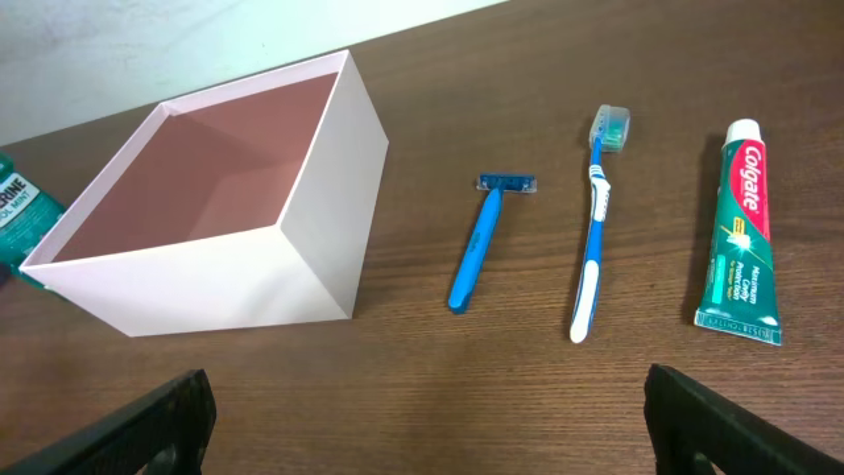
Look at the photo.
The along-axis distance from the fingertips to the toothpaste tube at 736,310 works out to 9.9 centimeters.
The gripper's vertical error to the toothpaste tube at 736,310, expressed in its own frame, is 4.5 centimeters down.
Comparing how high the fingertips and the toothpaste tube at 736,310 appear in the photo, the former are lower.
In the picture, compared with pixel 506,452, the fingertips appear higher.
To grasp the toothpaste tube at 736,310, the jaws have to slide right.
